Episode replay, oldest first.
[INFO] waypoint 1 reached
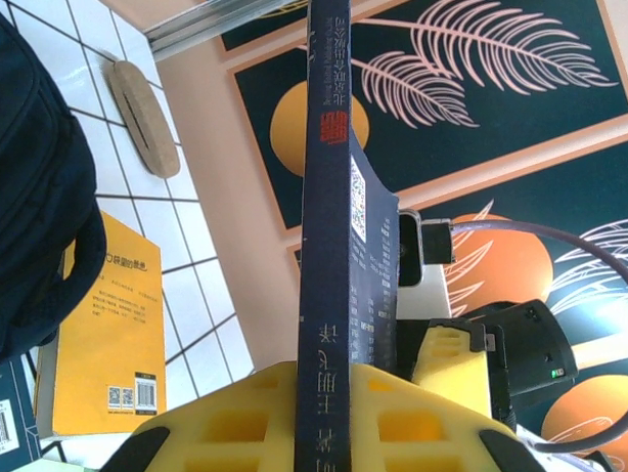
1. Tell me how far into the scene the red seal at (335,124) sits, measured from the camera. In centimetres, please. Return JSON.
{"estimate_cm": 8.3}
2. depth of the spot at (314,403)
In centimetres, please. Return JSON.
{"estimate_cm": 6.6}
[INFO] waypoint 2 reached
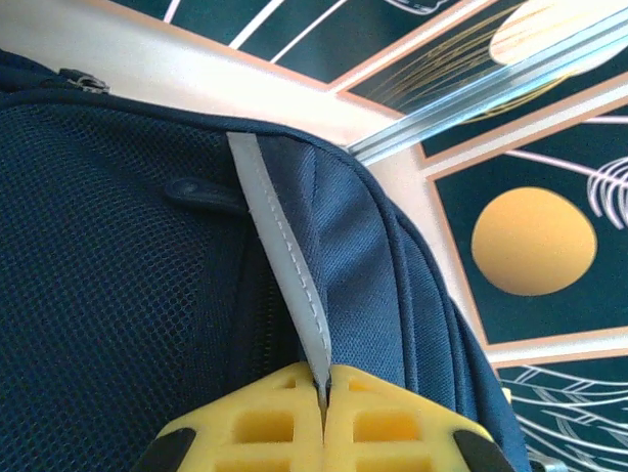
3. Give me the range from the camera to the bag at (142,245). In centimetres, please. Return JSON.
{"estimate_cm": 11.2}
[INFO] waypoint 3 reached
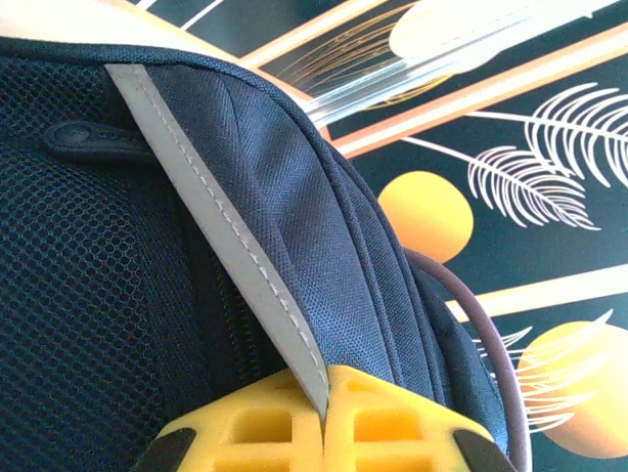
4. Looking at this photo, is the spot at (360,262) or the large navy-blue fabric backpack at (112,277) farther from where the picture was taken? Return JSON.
{"estimate": "spot at (360,262)"}
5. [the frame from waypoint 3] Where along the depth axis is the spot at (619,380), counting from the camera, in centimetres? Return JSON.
{"estimate_cm": 64.7}
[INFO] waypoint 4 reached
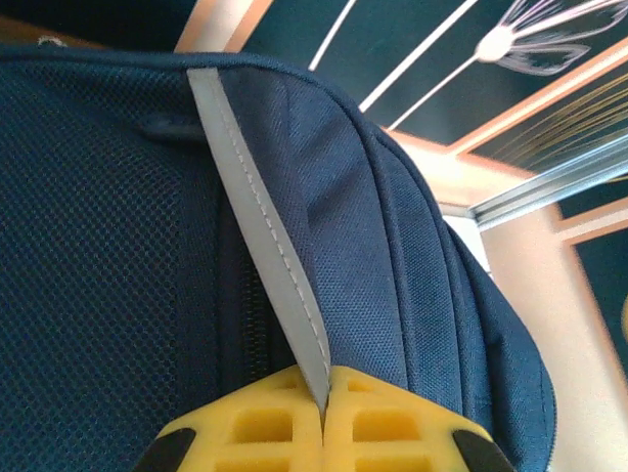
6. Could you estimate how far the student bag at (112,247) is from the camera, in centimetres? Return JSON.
{"estimate_cm": 9.6}
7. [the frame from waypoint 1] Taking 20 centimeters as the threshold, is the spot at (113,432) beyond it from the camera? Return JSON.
{"estimate": true}
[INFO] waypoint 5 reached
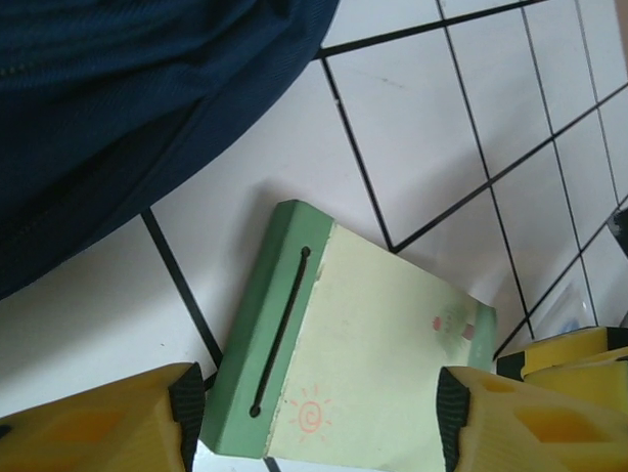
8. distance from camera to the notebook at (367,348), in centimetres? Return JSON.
{"estimate_cm": 17.4}
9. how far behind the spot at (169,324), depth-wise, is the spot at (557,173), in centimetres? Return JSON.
{"estimate_cm": 17.6}
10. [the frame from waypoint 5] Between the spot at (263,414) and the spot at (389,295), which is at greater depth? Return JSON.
{"estimate": "spot at (389,295)"}
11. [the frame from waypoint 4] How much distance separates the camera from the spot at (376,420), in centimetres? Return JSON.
{"estimate_cm": 7.1}
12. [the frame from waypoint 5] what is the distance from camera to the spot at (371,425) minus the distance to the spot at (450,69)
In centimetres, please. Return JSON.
{"estimate_cm": -6.6}
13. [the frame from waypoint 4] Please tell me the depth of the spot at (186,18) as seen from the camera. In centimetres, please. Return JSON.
{"estimate_cm": 26.8}
